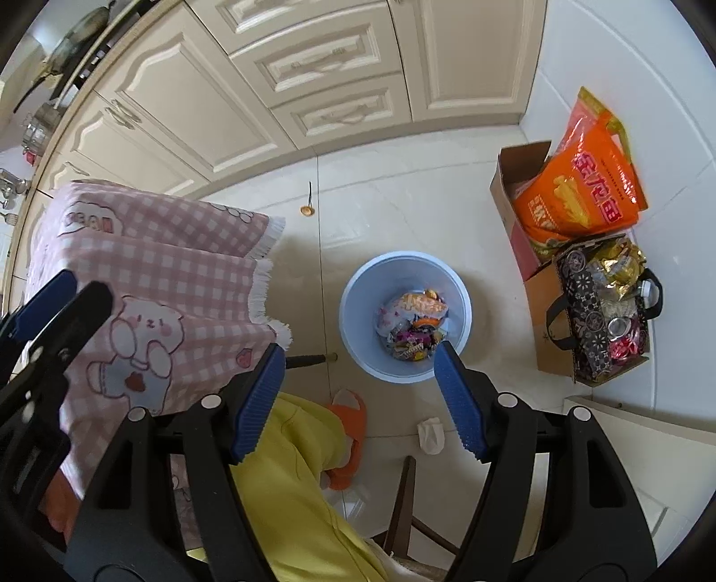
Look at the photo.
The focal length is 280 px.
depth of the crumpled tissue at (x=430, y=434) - 0.61 m
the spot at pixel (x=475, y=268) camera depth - 0.73 m
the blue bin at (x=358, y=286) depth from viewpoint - 0.54 m
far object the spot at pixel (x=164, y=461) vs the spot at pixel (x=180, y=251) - the spot at pixel (x=180, y=251)
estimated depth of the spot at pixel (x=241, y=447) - 0.06 m
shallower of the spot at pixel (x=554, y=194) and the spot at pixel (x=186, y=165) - the spot at pixel (x=554, y=194)
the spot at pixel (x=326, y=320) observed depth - 0.80 m
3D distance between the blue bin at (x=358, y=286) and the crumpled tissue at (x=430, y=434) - 0.44 m
